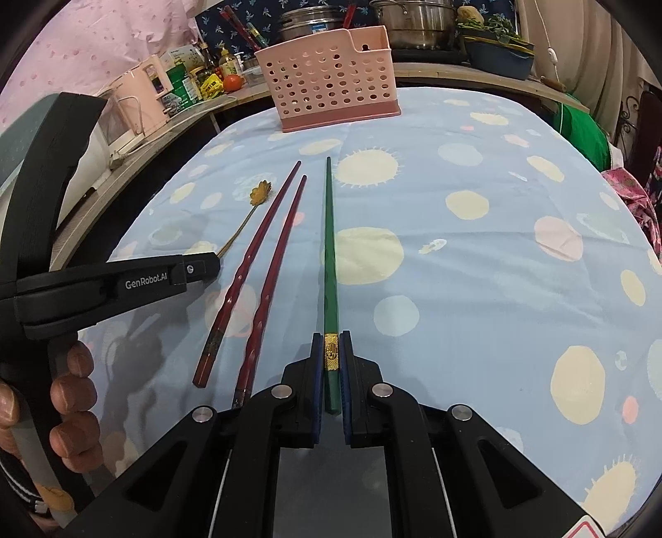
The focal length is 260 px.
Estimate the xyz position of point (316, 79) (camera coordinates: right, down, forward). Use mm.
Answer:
(-22, -274, 277)

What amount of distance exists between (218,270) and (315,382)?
13.1 centimetres

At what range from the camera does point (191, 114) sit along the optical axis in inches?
18.43

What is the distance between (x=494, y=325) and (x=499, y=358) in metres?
0.019

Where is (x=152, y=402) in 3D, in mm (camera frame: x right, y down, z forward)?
(-124, 86, 128)

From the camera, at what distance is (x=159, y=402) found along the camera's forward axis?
5.03 inches

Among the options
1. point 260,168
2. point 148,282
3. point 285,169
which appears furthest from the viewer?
point 260,168

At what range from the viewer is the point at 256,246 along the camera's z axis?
189 millimetres

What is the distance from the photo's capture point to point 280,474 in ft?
0.308

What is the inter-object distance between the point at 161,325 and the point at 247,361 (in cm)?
9.3

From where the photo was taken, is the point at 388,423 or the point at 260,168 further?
the point at 260,168

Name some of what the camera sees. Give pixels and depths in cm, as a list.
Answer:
- gold spoon [244,226]: 21.3 cm
- pink basket [331,89]: 28.6 cm

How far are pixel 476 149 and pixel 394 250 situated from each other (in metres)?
0.172

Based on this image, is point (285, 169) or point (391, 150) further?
point (285, 169)

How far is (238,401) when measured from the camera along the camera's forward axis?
119 mm

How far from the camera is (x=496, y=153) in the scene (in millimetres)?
206

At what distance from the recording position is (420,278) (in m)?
0.144

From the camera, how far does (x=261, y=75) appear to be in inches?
24.83
